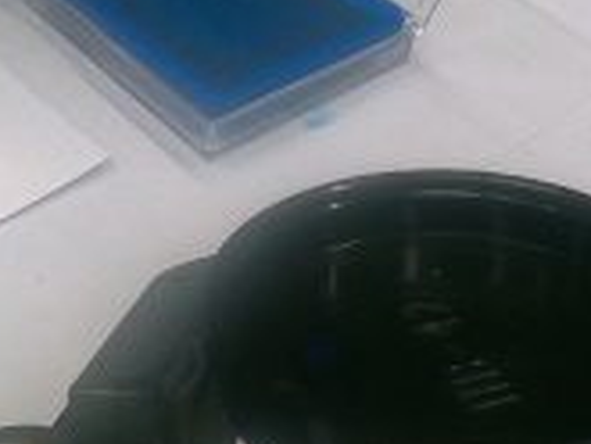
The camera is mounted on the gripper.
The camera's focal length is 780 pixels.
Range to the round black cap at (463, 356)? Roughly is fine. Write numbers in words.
eight centimetres

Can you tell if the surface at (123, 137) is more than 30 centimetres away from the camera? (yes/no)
no

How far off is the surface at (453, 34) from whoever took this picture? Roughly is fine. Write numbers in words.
twenty-eight centimetres

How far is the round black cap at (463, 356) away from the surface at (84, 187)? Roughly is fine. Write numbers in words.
fifteen centimetres

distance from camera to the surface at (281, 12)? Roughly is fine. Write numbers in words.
twenty-five centimetres

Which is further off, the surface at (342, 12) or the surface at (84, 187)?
the surface at (342, 12)

